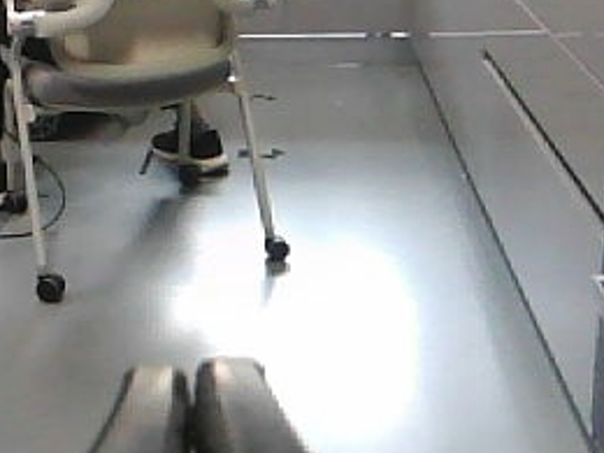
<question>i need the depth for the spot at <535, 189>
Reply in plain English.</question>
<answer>I'd estimate 2.04 meters.</answer>
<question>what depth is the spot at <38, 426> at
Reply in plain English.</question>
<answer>That's 1.88 meters.</answer>
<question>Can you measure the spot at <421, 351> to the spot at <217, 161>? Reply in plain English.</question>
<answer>Straight line: 1.01 meters.</answer>
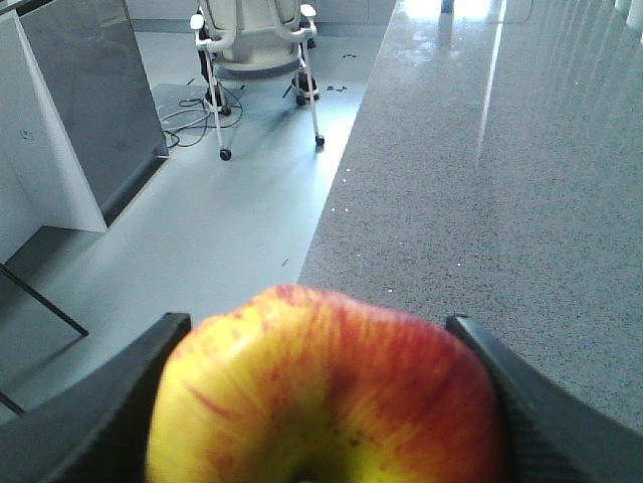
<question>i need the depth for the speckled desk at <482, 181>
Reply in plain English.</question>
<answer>I'd estimate 0.85 meters.</answer>
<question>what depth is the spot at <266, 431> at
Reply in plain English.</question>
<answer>That's 0.08 meters.</answer>
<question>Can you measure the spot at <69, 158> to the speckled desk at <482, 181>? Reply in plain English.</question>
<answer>Straight line: 1.67 meters.</answer>
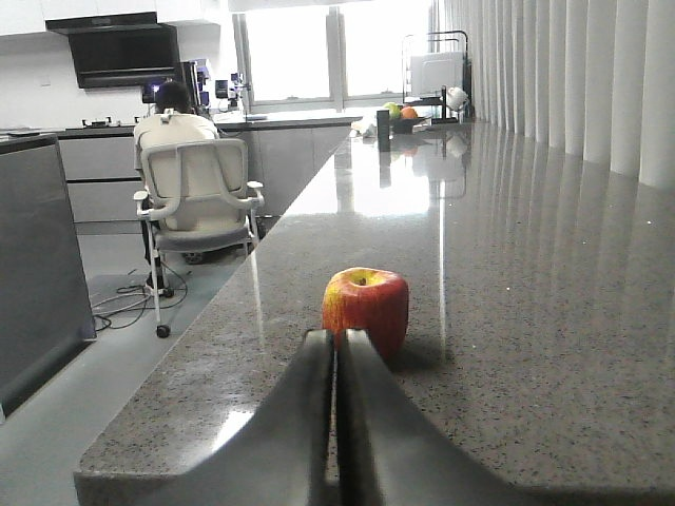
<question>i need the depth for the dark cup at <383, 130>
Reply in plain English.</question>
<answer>I'd estimate 1.72 meters.</answer>
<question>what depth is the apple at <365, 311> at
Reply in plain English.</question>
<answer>That's 0.37 meters.</answer>
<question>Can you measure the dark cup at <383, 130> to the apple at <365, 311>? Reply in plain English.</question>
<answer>Straight line: 1.42 meters.</answer>
